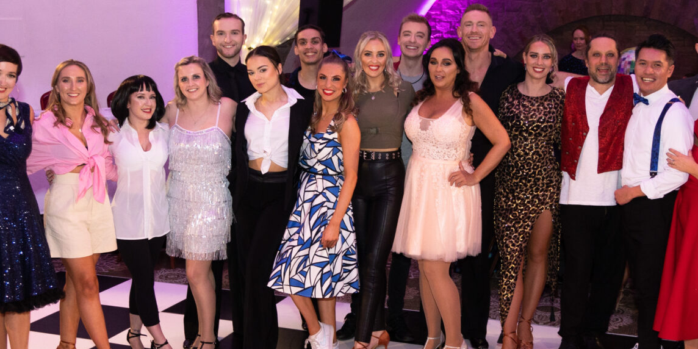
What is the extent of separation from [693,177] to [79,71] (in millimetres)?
2518

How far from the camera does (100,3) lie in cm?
613

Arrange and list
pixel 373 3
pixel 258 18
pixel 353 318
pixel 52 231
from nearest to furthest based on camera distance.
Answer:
pixel 52 231, pixel 353 318, pixel 258 18, pixel 373 3

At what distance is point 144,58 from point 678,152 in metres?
4.37

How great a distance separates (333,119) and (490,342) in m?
1.40

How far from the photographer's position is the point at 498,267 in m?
5.45

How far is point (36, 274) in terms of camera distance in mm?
3154

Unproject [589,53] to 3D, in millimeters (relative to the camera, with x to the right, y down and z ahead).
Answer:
(1027, -514, 3385)

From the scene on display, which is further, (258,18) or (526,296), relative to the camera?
(258,18)

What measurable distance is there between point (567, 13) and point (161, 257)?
608 centimetres

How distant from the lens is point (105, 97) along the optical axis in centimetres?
629

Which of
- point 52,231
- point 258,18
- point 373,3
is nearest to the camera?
point 52,231

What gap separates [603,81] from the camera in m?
3.35

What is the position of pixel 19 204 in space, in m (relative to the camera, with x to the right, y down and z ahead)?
(-1.28, 0.12, 3.14)

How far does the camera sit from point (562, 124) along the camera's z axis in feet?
11.2

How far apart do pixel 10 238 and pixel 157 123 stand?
2.59 feet

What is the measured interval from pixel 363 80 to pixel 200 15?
2705 mm

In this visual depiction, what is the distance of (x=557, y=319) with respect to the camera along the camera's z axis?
4288mm

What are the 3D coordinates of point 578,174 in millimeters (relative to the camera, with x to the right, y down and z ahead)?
(977, 1, 3374)

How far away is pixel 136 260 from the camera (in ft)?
11.4

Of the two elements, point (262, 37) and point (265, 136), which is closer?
point (265, 136)

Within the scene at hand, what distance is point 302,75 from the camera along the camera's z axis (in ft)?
12.8

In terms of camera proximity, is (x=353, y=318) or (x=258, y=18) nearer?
(x=353, y=318)
